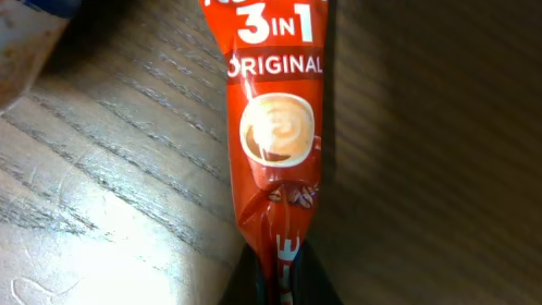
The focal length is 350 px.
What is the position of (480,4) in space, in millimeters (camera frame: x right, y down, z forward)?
(58, -41, 96)

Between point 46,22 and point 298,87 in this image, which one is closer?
point 46,22

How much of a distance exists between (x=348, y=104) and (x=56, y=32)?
0.07 m

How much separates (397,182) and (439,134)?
0.058 feet

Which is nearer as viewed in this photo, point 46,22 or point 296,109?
point 46,22

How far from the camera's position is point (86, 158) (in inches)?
3.75

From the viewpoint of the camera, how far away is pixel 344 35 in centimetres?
9.5

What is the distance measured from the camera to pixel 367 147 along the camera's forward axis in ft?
0.32

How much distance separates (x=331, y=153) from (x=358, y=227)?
23 millimetres

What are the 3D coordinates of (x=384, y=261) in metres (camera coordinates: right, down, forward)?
(0.033, 0.031, 0.102)

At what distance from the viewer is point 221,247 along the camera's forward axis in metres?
0.10

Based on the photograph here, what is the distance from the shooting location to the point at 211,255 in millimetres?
99

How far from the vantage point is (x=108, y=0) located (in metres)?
0.09

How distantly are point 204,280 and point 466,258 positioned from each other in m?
0.08

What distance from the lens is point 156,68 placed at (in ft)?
0.31

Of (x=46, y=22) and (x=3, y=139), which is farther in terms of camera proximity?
(x=3, y=139)

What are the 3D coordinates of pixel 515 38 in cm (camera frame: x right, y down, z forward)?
(6.8, -3.2, 9.7)

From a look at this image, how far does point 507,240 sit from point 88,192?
0.12 metres

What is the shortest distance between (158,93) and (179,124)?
0.033ft

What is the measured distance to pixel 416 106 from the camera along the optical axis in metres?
0.10

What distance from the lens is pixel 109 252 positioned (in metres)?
0.10
